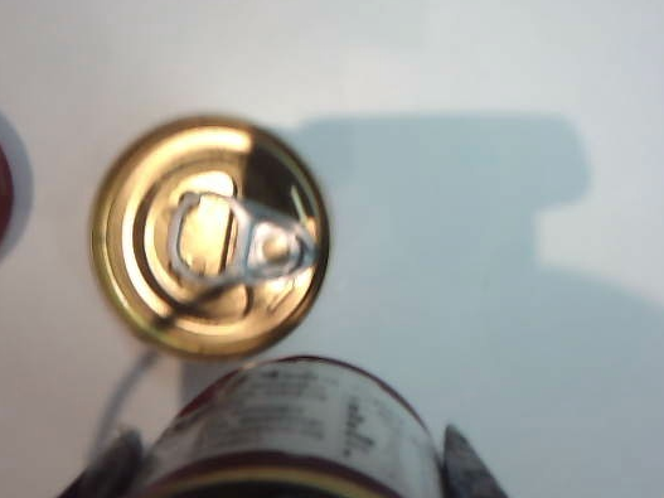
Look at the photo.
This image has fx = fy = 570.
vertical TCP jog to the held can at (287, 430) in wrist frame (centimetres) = 1.8 up
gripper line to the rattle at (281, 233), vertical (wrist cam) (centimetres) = No rattle in this image.
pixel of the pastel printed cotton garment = Not in the image.
